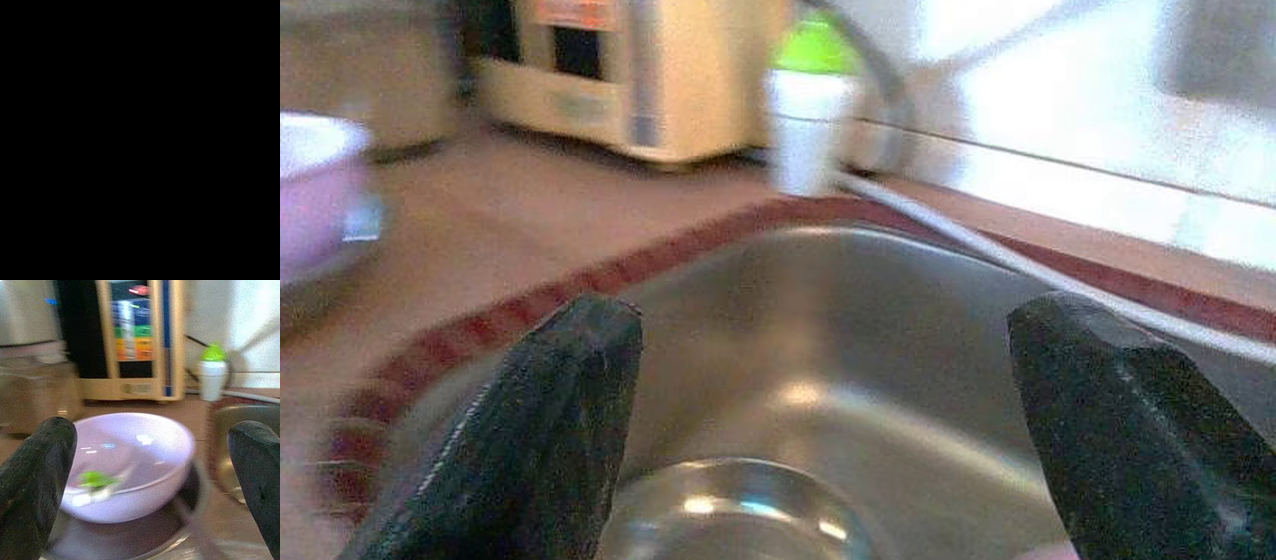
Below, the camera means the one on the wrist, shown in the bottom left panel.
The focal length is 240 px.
Distance of the green-tipped utensil at (96, 481) from the lens? Answer in cm. Just the number.
=> 16.5
Now determine: the bowl at (128, 460) or the point at (34, 365), which is farther from the camera?
=> point at (34, 365)
I need the actual distance from the green-tipped utensil at (96, 481) to the bowl at (128, 460), not the on-screen one. Answer in cm. Just the number.
=> 8.5
I need to know: is the point at (272, 443) nearer the camera than the point at (211, 375) is? True or false?
=> true
Ranking the point at (21, 381) and the point at (56, 429) by distance from the camera, which comes out farther?
=> point at (21, 381)
